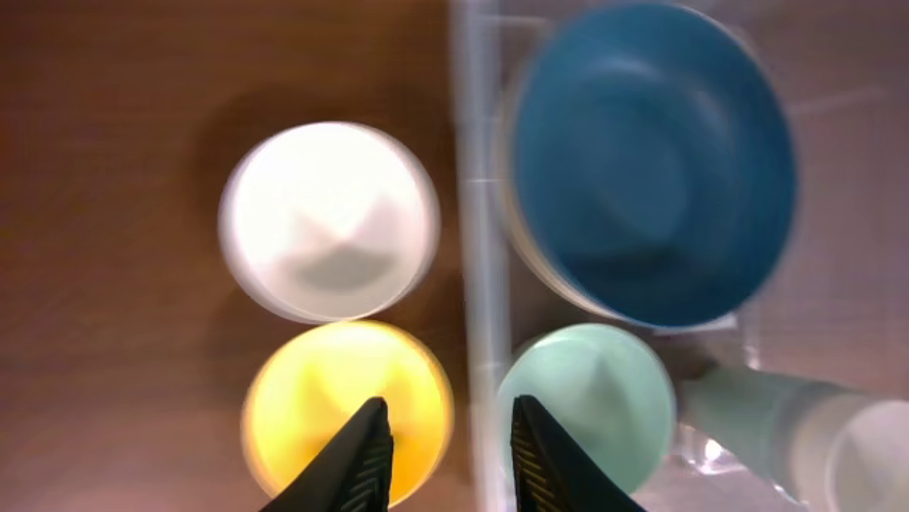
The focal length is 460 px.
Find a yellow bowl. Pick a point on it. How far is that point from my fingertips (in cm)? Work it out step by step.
Where the fingertips would meet: pixel (451, 420), depth ≈ 9.5 cm
Yellow bowl: pixel (351, 361), depth ≈ 32.0 cm
Ahead = object depth − fingertip depth = 32.0 − 9.5 = 22.5 cm
Right of the fingertips ≈ -7.2 cm
Down from the fingertips ≈ 3.9 cm
Distance = √(ahead² + right² + down²) = √(22.5² + (-7.2)² + 3.9²) = 23.9 cm
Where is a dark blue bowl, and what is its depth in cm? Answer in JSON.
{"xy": [655, 184], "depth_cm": 33.1}
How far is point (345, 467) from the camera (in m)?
0.064
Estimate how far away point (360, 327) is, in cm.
29.6
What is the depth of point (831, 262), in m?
0.384
